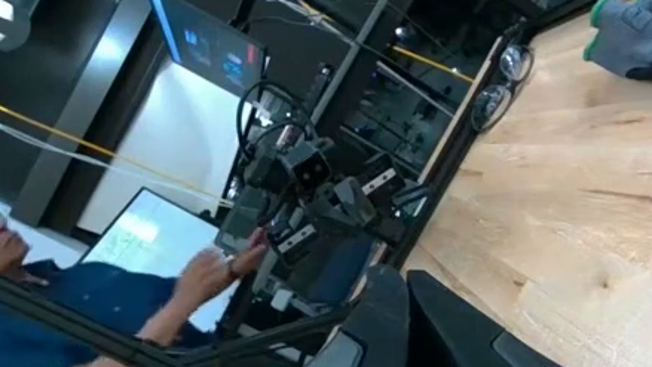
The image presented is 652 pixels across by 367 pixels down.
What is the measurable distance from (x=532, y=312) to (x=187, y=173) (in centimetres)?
297.0

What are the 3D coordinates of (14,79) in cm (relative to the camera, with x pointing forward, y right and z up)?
(300.9, -182.1, 60.5)

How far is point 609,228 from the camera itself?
1.115 ft

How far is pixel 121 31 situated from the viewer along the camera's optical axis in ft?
9.87

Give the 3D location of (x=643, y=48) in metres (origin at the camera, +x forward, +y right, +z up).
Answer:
(0.378, 0.259, 0.111)

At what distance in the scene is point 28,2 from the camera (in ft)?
9.24

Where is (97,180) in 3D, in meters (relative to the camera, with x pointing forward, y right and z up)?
(3.121, -1.413, 0.013)

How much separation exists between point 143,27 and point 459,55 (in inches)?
77.20

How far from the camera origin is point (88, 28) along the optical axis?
9.877 ft

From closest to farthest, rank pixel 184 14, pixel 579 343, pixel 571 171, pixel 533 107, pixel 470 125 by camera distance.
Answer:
1. pixel 579 343
2. pixel 571 171
3. pixel 533 107
4. pixel 470 125
5. pixel 184 14

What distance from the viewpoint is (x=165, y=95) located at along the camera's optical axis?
310.2 centimetres

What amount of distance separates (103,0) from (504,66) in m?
2.94

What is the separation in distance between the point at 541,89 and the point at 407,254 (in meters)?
0.31

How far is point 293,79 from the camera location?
2.86 meters

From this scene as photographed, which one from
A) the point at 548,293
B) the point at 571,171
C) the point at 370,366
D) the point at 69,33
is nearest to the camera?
the point at 370,366

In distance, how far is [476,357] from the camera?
6.3 cm

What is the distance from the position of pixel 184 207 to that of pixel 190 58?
5.732 ft

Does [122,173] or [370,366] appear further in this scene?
[122,173]

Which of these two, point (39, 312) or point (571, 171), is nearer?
point (571, 171)

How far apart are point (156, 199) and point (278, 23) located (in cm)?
128.6

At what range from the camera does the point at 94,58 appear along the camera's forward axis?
3.01 m

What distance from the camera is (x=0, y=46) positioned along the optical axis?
211.9 cm
